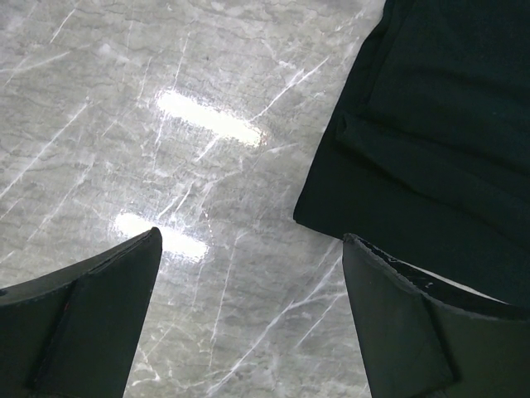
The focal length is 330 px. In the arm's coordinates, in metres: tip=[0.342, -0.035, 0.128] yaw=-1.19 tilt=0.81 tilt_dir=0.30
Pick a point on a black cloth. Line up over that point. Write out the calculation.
Black cloth: pixel (420, 170)
Where the gripper would land: (244, 212)
Offset right in the picture ≈ 0.142 m
Offset up in the picture ≈ 0.037 m
Picture right, in the arm's axes = (cos(yaw), sin(yaw)) = (cos(-1.19), sin(-1.19)) = (0.372, -0.928)
Picture up, in the arm's axes = (-sin(yaw), cos(yaw)) = (0.928, 0.372)
Move = offset right · picture right + offset up · picture up = 0.142 · (0.372, -0.928) + 0.037 · (0.928, 0.372) = (0.087, -0.118) m
Goal = tip + move = (0.342, -0.035) + (0.087, -0.118) = (0.429, -0.153) m
Distance to move = √(0.087² + (-0.118)²) = 0.147 m
Already lined up (within 0.02 m)? 0.147 ≥ 0.02, so no
